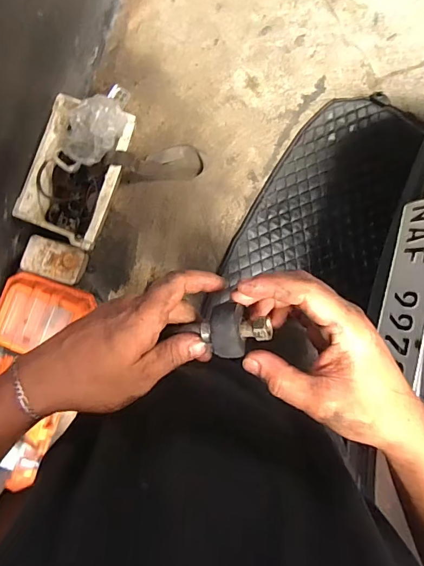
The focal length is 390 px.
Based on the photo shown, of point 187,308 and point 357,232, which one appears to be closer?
point 187,308

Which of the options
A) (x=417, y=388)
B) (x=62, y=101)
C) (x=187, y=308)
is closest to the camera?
(x=187, y=308)

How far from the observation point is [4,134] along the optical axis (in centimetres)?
89.6

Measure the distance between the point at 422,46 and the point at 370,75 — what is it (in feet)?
0.785

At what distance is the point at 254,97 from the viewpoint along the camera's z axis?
4.617 ft

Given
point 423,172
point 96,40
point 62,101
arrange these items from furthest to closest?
point 96,40, point 62,101, point 423,172

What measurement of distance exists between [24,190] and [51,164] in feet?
0.393

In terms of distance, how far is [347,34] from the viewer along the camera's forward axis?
1453 mm

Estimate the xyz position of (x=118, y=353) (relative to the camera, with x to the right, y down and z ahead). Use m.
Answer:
(-0.066, 0.048, 0.277)

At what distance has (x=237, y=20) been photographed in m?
1.417

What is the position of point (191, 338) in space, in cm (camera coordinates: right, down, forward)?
(-1.7, 4.1, 31.1)

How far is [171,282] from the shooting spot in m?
0.298

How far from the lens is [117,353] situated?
27.7cm

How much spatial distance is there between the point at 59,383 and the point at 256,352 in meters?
0.140

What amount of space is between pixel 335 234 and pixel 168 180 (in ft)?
2.085

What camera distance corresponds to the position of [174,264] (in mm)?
1385

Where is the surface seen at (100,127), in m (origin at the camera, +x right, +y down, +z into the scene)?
(-0.320, -0.445, 1.042)

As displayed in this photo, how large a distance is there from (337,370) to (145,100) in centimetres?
137.0

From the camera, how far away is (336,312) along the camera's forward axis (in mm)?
274

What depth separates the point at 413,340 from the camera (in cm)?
79.4

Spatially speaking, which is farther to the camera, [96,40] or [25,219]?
[96,40]

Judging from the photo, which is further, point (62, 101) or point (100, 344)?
point (62, 101)

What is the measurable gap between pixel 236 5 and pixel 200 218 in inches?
34.50
